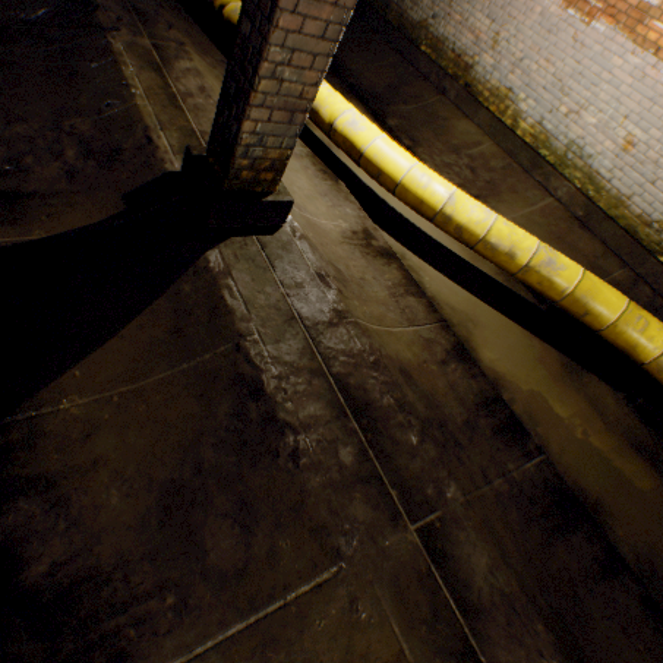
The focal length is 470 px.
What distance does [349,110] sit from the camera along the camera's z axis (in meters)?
4.74

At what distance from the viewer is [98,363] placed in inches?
102

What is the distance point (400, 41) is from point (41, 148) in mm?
6625

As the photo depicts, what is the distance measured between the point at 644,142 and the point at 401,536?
5.45 metres

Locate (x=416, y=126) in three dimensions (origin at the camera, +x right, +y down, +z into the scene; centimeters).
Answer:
(125, -307, 672)

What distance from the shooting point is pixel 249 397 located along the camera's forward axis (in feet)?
8.42

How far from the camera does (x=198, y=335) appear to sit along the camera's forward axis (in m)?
2.75

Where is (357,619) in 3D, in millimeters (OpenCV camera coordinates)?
(103, 1195, 2126)

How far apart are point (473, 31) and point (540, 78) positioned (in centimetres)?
145

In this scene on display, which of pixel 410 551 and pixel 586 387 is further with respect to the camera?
pixel 586 387

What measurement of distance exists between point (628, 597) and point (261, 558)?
2.43 m

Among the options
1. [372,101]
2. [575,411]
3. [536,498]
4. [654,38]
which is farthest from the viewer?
[372,101]

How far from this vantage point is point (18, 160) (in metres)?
3.27

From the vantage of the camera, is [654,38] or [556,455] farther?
[654,38]

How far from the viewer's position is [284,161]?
123 inches

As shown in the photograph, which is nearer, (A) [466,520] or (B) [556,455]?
(A) [466,520]

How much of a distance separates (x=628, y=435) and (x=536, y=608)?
257cm

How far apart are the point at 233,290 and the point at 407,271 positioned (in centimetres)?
203

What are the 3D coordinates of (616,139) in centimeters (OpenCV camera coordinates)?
(344, -234, 557)

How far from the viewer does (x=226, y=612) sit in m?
2.14

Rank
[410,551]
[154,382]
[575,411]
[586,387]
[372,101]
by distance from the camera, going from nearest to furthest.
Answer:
[410,551]
[154,382]
[575,411]
[586,387]
[372,101]

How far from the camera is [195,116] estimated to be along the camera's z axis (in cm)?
395

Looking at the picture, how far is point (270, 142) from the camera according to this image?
2.93 m
